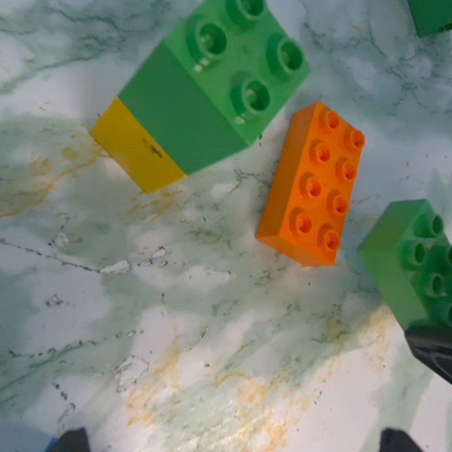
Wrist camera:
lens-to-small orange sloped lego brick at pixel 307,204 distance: 19.0 centimeters
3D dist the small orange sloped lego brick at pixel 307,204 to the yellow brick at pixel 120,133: 8.5 centimeters
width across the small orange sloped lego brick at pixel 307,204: 3.5 centimeters
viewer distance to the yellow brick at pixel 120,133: 14.8 centimeters
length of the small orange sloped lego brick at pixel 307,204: 6.5 centimeters
